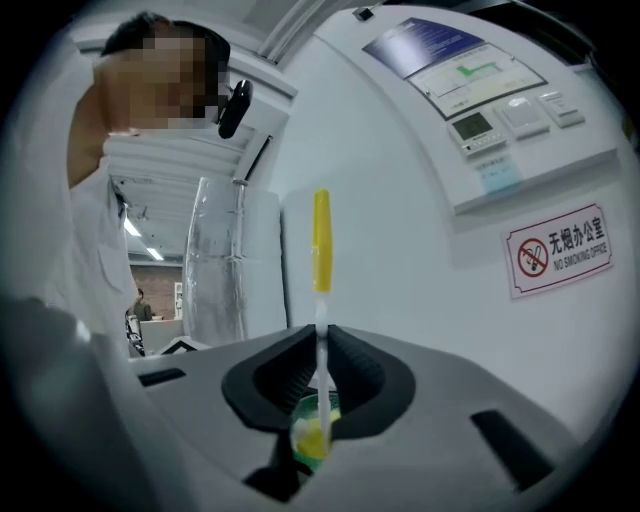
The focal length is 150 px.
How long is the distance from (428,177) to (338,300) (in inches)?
15.57

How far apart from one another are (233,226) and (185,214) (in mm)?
2616

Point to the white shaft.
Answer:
[322,329]

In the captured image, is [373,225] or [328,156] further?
[328,156]

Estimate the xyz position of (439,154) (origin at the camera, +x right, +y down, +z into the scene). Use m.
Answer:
(0.230, -0.192, 0.221)

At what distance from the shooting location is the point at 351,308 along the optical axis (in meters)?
0.400

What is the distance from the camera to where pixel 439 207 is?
26.2 centimetres

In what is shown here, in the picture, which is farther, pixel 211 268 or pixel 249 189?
pixel 249 189

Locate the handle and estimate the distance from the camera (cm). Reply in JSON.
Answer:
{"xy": [322, 241], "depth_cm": 11.6}

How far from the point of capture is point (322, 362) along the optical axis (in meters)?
0.101

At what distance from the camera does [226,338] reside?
0.422 metres

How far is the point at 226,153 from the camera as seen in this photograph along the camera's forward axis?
1322 millimetres

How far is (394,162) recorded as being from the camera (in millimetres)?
336

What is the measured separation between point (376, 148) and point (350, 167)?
99 mm

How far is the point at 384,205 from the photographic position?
35.5 cm

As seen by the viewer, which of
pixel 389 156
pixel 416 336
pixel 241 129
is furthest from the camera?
pixel 241 129

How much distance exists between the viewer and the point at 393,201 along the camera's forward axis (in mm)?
338

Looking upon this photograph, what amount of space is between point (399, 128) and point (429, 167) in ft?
0.518

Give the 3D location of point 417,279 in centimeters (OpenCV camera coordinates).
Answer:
(20.3, 5.8, 28.8)
